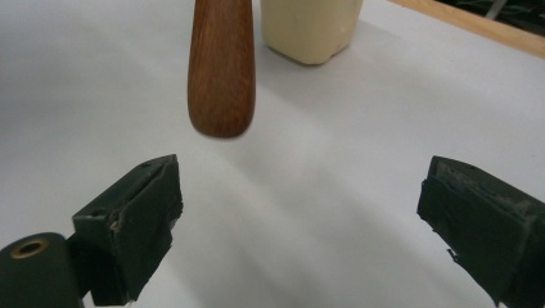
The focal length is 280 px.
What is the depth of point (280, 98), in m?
0.26
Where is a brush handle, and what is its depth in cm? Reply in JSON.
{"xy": [221, 71], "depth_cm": 11.2}
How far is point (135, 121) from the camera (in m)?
0.24
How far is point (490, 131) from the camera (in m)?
0.24
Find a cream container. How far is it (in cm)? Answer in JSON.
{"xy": [311, 30], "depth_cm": 24.9}
